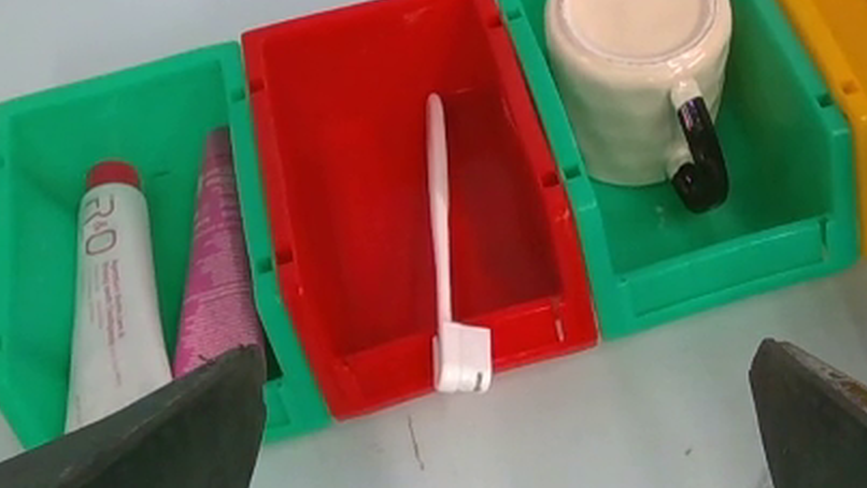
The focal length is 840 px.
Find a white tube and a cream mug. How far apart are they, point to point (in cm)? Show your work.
White tube: pixel (121, 366), depth ≈ 36.6 cm
Cream mug: pixel (637, 11), depth ≈ 37.9 cm
Difference in the image plane ≈ 27.7 cm
Depth difference = 37.9 - 36.6 = 1.3 cm
Straight-line distance = sqrt(difference in the image plane^2 + depth difference^2) = sqrt(27.7^2 + 1.3^2) = 27.7 cm
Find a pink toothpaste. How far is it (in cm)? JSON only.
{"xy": [218, 310], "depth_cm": 37.7}
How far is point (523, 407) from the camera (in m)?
0.39
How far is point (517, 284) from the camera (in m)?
0.42
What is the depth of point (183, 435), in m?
0.10
